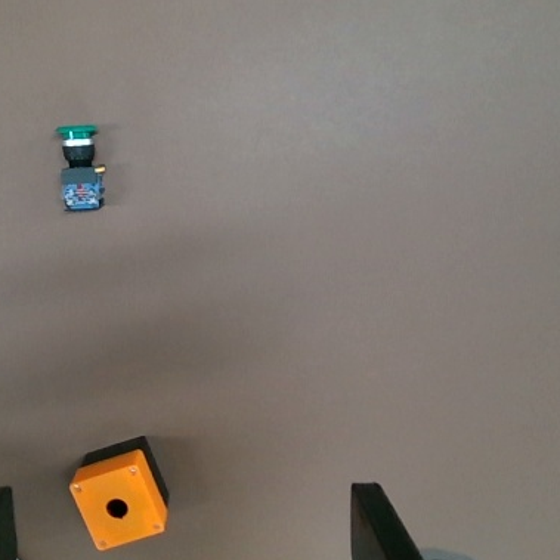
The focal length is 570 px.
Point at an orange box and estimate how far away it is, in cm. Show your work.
Pixel: (120, 492)
Edge pixels: (102, 448), (137, 539)
Size in the image = sqrt((137 - 102)^2 + (539 - 448)^2) = 97 px
True size: about 10.0 cm
Distance = focal length * true size / size in the image = 570 * 10.0 / 97 = 58.8 cm
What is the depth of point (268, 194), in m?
0.561
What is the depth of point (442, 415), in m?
0.607
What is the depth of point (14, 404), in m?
0.611
